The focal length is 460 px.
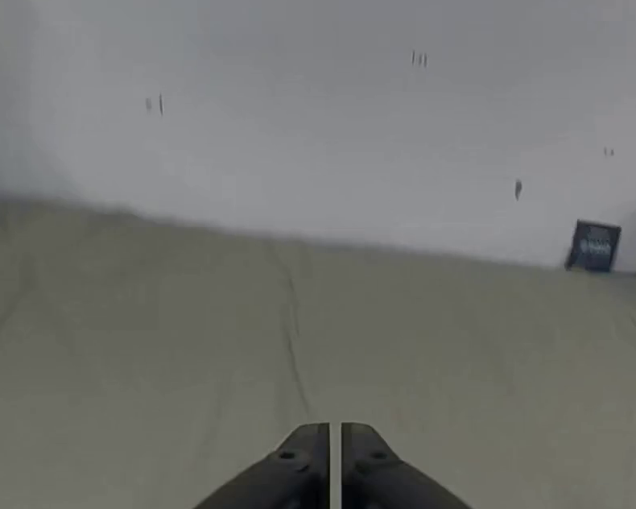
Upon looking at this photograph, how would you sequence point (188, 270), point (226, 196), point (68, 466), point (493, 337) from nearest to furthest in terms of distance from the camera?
point (68, 466), point (493, 337), point (188, 270), point (226, 196)

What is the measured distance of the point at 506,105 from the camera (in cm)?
106.3

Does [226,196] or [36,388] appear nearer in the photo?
[36,388]

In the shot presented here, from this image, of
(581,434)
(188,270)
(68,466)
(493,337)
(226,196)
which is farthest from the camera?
(226,196)

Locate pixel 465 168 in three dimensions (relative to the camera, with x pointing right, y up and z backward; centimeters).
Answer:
(37.7, 21.8, -111.4)

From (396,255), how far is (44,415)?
2.961ft

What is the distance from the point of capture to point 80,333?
70.7cm

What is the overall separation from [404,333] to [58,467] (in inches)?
24.04

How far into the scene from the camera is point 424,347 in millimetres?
784

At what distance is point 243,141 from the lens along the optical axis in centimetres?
111.8

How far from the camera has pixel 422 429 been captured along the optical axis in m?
0.574

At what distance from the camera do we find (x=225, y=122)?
110.7 cm

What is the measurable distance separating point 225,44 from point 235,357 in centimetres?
77.2

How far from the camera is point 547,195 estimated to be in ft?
3.685

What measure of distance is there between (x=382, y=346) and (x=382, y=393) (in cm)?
13.9

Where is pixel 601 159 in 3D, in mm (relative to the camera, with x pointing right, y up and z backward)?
(783, 257, -1087)

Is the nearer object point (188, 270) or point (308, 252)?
point (188, 270)

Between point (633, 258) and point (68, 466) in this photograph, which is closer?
point (68, 466)

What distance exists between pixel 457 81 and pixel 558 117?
29.5 centimetres

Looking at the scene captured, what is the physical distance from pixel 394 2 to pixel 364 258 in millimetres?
660

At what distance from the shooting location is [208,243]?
121.0cm

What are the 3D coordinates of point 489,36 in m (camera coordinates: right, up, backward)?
(0.432, 0.549, -1.015)

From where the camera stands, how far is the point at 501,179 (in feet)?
3.666
